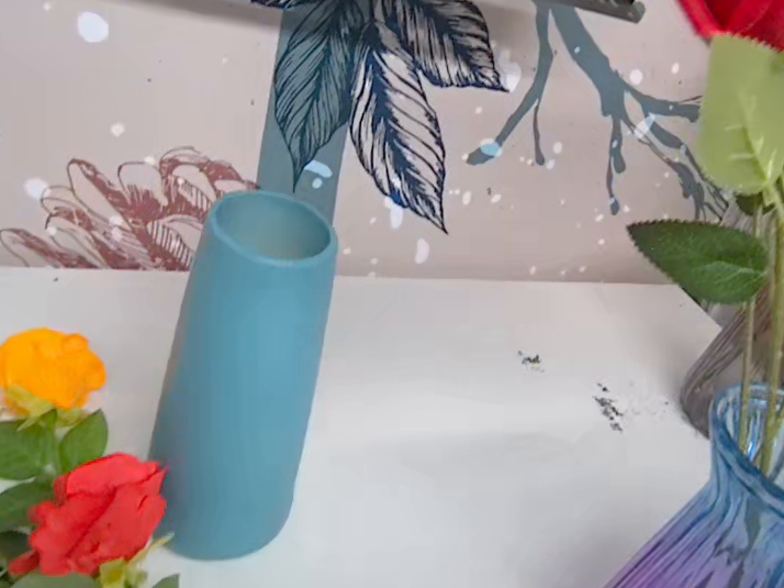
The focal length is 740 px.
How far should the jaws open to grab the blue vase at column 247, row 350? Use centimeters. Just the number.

8.2

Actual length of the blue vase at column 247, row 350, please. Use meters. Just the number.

0.219

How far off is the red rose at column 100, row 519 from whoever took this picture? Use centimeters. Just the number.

39.8

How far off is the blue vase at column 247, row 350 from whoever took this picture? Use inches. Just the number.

15.7

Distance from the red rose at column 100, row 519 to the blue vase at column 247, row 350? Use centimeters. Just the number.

11.6

